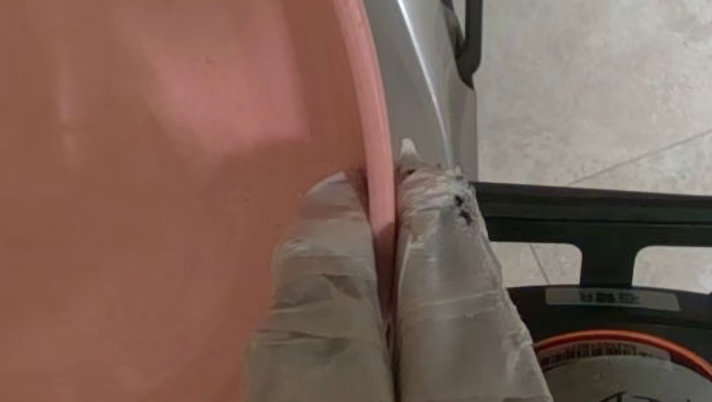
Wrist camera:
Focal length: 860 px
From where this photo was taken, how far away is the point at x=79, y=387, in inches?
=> Approximately 7.5 inches.
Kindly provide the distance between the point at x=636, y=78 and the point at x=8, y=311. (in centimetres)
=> Approximately 99.9 centimetres.
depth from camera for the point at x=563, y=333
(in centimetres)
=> Approximately 25.9 centimetres.
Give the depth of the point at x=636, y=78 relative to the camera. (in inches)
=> Approximately 42.6 inches.
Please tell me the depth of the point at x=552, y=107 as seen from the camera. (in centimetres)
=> Approximately 111.8 centimetres.
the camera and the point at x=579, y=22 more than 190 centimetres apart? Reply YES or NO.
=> NO.
